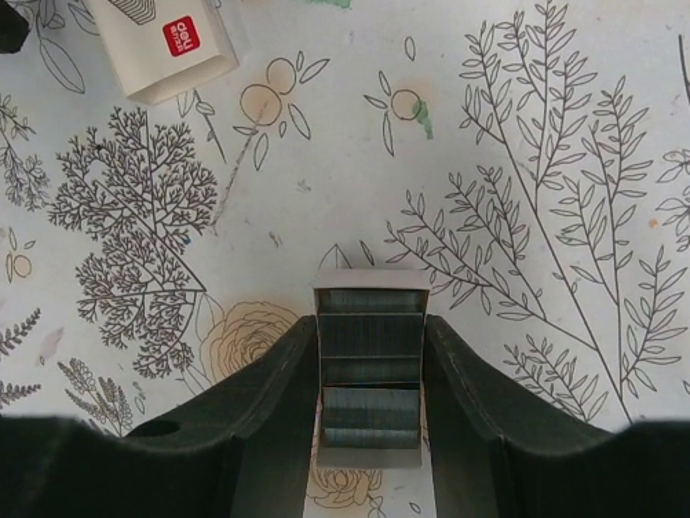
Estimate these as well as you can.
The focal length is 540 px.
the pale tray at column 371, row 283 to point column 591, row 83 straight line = 3.0in
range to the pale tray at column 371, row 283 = 5.4in
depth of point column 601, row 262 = 5.5in
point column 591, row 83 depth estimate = 5.2in
